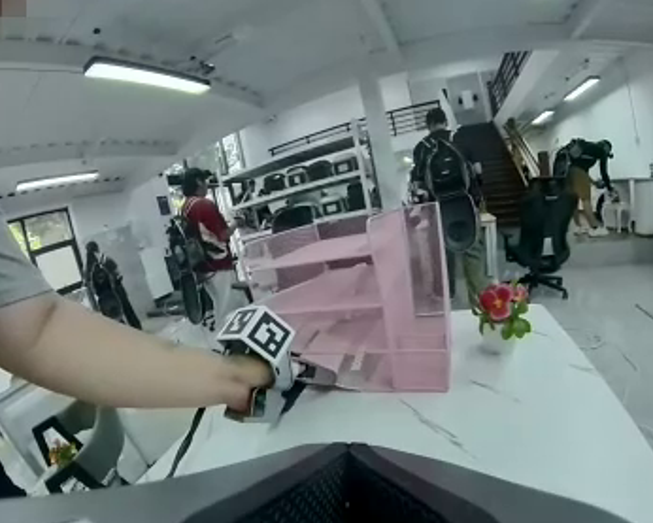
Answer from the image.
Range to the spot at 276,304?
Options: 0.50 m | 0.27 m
0.50 m
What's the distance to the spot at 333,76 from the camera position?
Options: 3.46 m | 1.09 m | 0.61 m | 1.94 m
3.46 m
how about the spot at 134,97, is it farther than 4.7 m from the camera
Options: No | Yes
No
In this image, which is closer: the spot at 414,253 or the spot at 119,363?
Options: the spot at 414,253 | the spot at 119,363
the spot at 119,363
